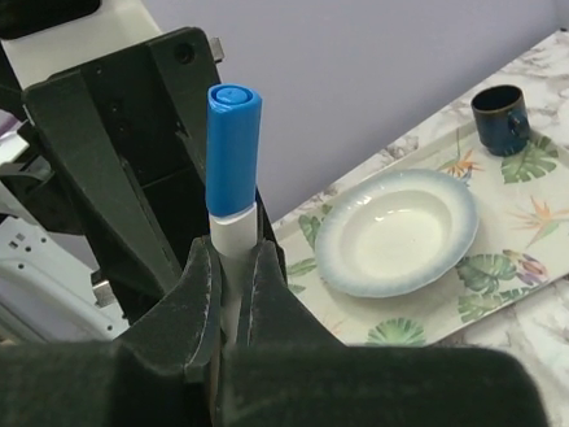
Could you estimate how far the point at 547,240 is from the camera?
58.2 cm

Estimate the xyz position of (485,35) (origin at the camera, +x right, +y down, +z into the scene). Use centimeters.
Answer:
(34.0, -30.1, 85.7)

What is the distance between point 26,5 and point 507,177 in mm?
633

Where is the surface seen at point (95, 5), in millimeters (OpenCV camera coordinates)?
(-72, -79, 185)

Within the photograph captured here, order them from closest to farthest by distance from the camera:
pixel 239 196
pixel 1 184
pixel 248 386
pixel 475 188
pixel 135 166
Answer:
pixel 248 386
pixel 239 196
pixel 135 166
pixel 1 184
pixel 475 188

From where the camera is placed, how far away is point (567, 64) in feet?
2.599

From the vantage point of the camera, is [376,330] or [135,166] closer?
[135,166]

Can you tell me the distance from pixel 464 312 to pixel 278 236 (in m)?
0.322

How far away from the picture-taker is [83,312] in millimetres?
518

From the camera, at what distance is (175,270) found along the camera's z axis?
16.0 centimetres

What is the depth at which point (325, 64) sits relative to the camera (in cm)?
78.4

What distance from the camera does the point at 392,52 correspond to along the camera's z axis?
81.3cm

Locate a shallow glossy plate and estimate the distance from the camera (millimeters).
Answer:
(398, 235), 669 millimeters

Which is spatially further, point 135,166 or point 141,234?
point 135,166

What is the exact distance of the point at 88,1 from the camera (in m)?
0.183

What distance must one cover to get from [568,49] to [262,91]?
496 millimetres

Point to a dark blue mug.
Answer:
(500, 120)

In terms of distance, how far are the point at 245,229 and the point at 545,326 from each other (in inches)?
19.24

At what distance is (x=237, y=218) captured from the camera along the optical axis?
12.7 cm
